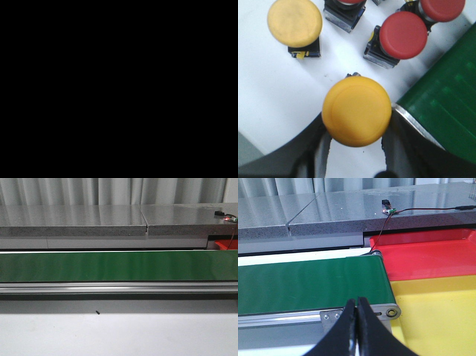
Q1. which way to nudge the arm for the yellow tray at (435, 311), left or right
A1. Right

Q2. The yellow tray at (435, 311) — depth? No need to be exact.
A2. Roughly 33 centimeters

